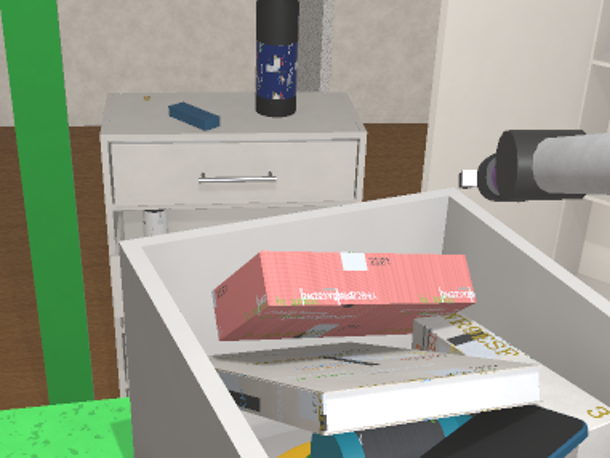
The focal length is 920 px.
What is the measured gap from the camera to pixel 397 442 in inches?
23.92

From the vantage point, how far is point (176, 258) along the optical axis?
714mm

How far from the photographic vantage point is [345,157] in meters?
1.925

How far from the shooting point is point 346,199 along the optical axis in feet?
6.460

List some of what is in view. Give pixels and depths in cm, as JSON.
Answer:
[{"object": "box", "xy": [338, 293], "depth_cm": 64.7}, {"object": "book", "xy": [370, 385], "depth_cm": 52.8}]

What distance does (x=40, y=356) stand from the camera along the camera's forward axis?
2.495 metres

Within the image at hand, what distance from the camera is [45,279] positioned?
75.95 inches

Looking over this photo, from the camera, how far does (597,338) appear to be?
64.5cm
